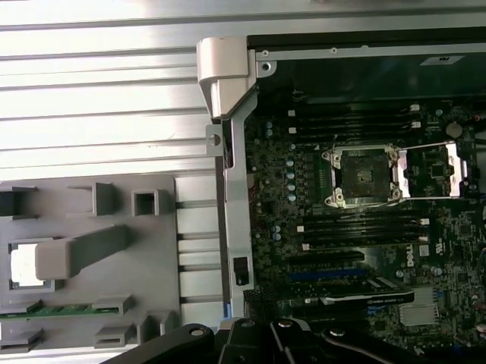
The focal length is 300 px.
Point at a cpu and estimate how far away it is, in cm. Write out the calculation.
Position in the image: (26, 266)
Edges: (24, 244), (28, 286)
Size in the image = sqrt((28 - 24)^2 + (286 - 244)^2) = 42 px
Actual size ≈ 5.0 cm
Depth = focal length * actual size / size in the image = 300 * 5.0 / 42 = 35.7 cm
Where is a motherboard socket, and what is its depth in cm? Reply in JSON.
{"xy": [363, 175], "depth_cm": 36.2}
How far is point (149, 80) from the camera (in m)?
0.385
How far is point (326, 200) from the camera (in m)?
0.362
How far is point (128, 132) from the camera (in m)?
0.382
